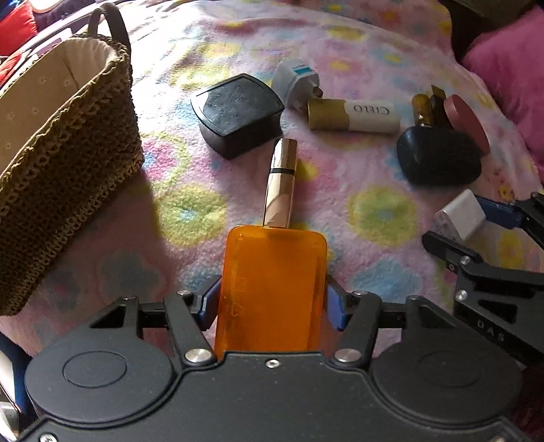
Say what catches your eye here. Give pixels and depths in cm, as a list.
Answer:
- floral blanket (340, 51): 25.2 cm

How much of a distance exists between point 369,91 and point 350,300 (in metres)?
0.212

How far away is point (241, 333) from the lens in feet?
0.382

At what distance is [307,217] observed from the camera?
0.167m

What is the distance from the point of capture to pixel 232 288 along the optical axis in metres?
0.122

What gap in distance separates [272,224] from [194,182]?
0.227ft

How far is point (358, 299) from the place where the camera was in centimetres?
9.8

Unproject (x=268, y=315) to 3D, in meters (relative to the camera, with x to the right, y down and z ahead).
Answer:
(-0.003, 0.046, 0.119)

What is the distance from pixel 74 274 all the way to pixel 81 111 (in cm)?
12.5

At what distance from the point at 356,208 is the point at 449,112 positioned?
145mm

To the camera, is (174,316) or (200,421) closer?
(200,421)

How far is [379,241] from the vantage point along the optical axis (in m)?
0.162

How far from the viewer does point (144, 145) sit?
0.621ft

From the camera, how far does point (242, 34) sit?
0.898 ft

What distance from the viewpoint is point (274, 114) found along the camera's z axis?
0.560 feet

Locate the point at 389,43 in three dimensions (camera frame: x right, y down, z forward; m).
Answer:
(0.171, -0.265, 0.280)

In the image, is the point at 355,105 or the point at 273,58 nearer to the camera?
the point at 355,105

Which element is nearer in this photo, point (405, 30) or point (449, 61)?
point (449, 61)
